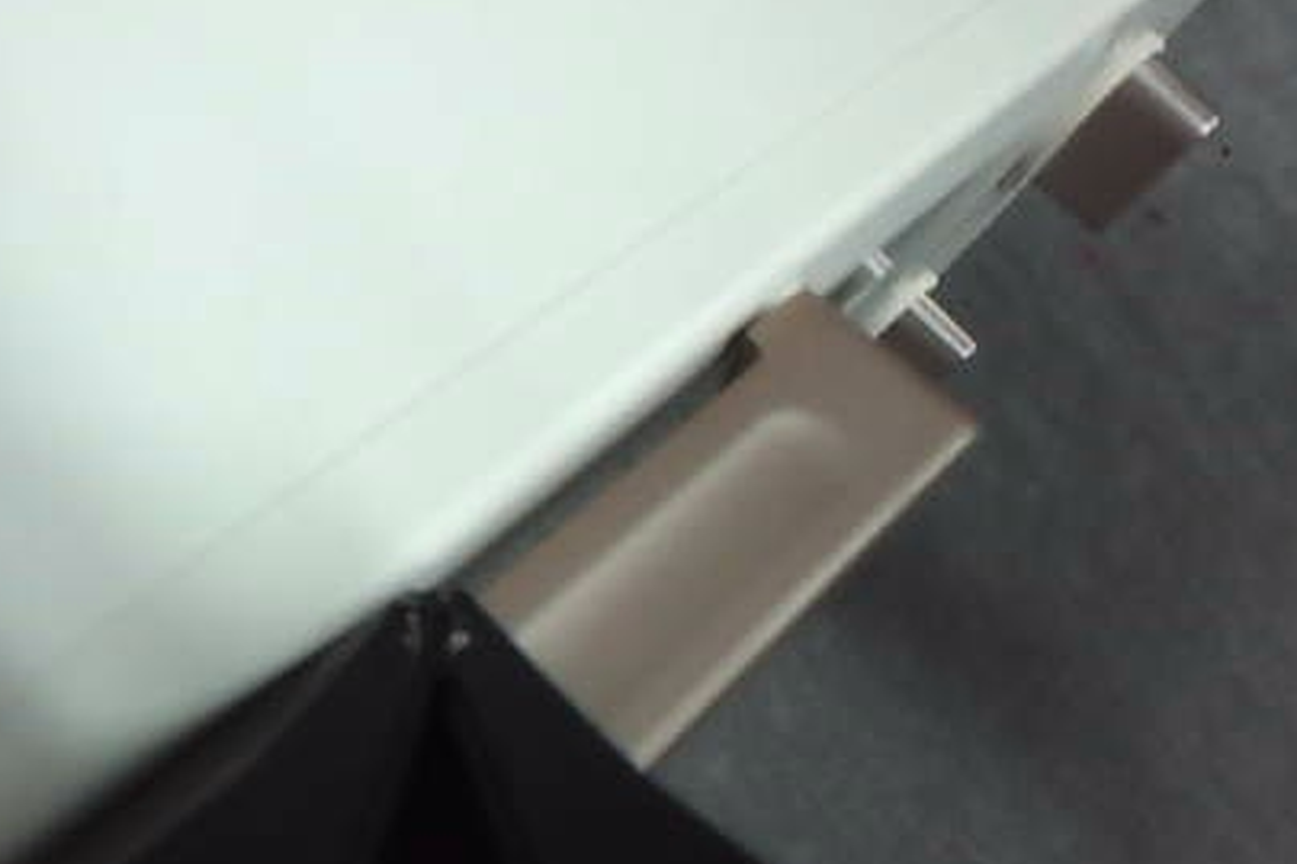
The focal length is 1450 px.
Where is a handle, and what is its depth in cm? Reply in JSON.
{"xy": [733, 525], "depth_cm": 15.6}
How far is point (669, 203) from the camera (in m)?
0.17
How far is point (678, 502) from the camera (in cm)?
15.6
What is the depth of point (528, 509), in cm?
15.1
